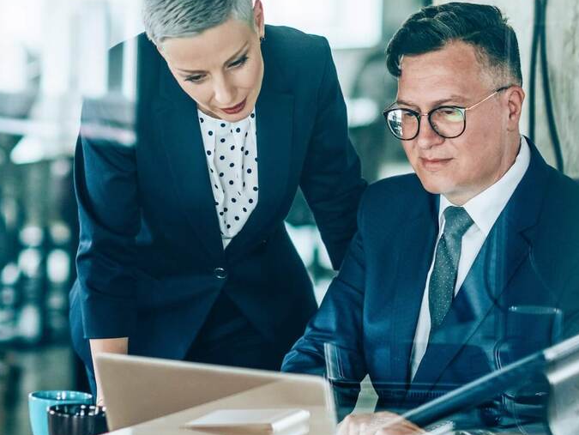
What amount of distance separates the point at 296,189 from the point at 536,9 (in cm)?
54

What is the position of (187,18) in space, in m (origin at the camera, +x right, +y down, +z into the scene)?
(-0.19, -0.36, 2.19)

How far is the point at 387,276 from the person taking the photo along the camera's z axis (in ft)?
7.16

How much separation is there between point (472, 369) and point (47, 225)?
1.26 meters

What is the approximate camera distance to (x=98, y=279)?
7.65 feet

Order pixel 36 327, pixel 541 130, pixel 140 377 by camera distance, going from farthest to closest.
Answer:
pixel 36 327 → pixel 541 130 → pixel 140 377

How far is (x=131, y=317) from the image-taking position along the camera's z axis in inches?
91.6

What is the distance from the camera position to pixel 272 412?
5.90ft

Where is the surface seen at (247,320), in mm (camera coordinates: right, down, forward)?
(-80, 195, 2289)

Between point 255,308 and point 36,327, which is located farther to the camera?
point 36,327

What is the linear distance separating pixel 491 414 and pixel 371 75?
63cm

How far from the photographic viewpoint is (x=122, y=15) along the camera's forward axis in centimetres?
245

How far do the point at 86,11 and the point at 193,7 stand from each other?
2.04 ft

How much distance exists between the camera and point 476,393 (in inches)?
82.7

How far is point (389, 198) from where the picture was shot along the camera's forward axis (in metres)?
2.20

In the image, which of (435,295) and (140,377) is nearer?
(140,377)

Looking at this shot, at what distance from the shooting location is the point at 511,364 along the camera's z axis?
2118 millimetres

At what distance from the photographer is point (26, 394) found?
10.5ft

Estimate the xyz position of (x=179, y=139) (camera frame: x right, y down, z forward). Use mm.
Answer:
(-203, -145, 2238)

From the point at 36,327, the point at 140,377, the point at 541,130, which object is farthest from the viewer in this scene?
the point at 36,327

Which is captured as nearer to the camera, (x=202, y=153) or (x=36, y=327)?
(x=202, y=153)

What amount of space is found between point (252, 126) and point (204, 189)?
15cm

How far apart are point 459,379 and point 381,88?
529 millimetres
